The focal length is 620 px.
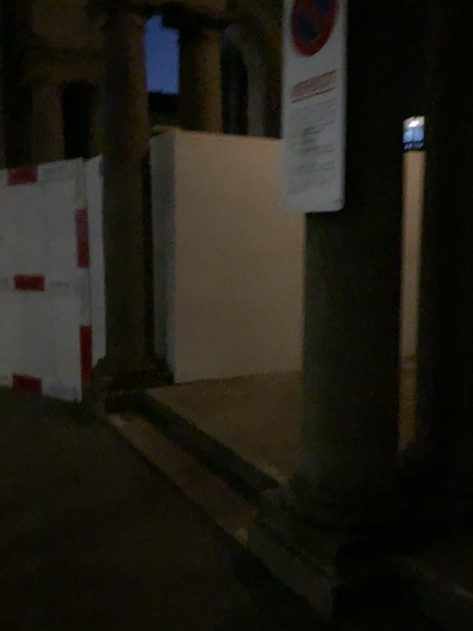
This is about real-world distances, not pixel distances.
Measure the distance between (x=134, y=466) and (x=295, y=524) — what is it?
5.19 feet

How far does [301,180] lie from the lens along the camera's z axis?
2.45 metres

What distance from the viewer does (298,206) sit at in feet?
8.13

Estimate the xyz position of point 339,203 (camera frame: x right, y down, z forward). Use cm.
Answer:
(40, -43, 236)

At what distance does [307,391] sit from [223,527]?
97 cm

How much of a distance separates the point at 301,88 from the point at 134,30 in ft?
9.87

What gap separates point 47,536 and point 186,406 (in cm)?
178

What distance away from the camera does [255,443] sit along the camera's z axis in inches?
150

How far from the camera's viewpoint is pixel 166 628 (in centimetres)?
235

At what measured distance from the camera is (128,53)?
191 inches

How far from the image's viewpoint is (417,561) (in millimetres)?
2454

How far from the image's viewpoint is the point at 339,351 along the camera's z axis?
2.46m

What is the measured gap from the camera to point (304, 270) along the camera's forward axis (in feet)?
8.35

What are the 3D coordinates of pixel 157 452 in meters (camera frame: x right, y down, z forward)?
(-0.53, 0.91, 4.15)

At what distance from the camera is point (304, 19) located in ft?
7.83

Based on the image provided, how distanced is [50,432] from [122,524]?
1.67 m

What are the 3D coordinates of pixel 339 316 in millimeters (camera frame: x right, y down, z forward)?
(408, 4, 2443)
